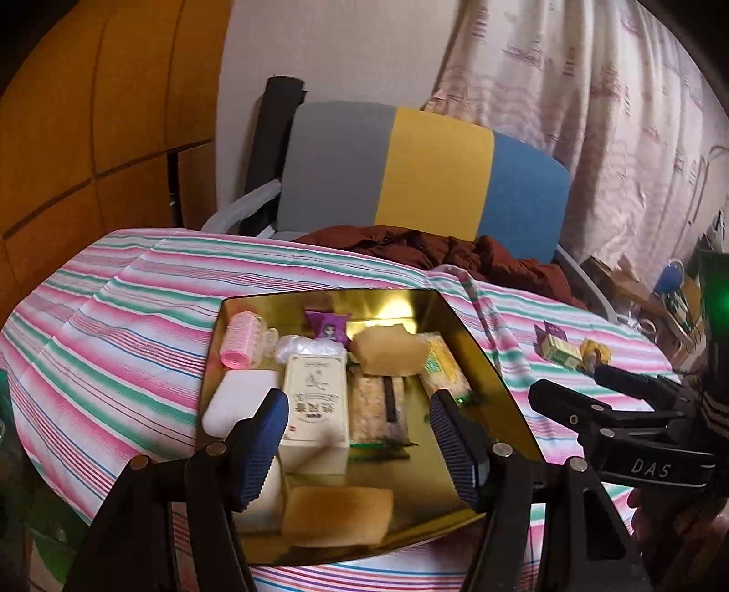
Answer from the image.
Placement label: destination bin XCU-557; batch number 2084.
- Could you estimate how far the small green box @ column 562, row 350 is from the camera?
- Around 354 mm
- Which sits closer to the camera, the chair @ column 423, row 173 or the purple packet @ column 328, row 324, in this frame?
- The purple packet
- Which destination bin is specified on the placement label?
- Bin XCU-557.
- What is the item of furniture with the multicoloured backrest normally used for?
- It is normally used for sitting.
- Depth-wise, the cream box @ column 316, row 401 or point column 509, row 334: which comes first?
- The cream box @ column 316, row 401
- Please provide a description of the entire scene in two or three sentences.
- A shiny gold tray holding a white box, several packaged items and some block-like objects rests on a table covered with a striped cloth. Behind the table stands a chair with a grey, yellow and blue backrest, with a brown garment lying in front of it. Black gripper parts are visible in the foreground, and there are wooden panels on the left and a patterned curtain on the right.
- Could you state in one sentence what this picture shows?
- The picture shows a robotic gripper positioned before a gold tray of assorted items on a table with a striped covering.
